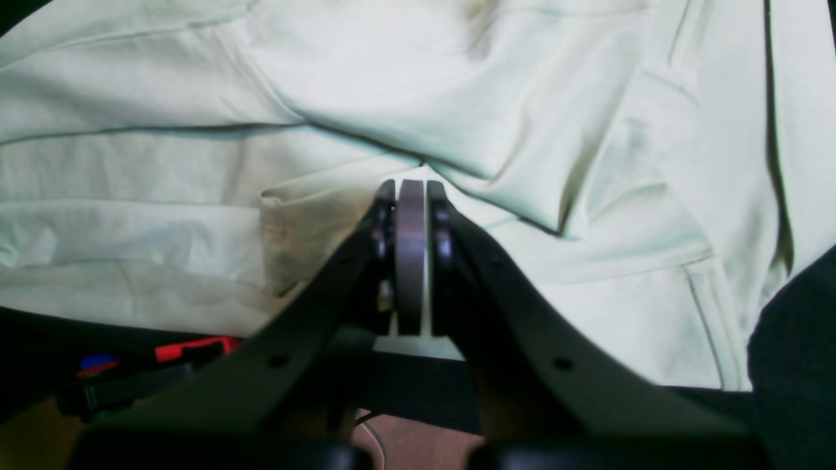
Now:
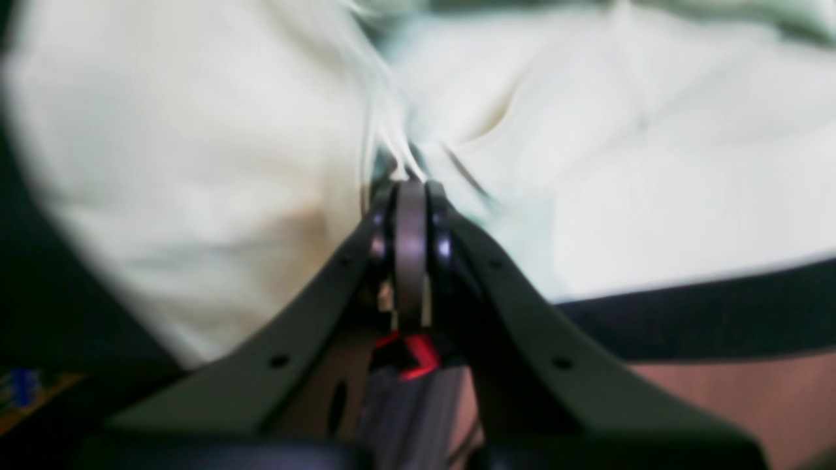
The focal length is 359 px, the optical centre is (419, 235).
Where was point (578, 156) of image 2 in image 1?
hidden
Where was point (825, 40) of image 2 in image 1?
[539, 225]
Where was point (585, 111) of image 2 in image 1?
hidden
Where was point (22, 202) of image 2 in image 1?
out of view
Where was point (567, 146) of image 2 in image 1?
hidden
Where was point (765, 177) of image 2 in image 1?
hidden
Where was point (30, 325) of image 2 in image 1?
out of view
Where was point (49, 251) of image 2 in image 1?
out of view
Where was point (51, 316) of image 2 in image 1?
out of view
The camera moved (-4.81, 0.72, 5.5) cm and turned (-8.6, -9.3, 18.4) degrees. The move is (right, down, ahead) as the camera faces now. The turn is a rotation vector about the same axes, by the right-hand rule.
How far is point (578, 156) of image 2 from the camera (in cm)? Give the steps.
In image 1: hidden, so can't triangulate
Estimated depth ≈ 12.5 cm
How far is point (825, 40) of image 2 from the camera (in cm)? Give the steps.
In image 1: (539, 225)
Lens distortion: too large to triangulate
Estimated depth ≈ 10.8 cm
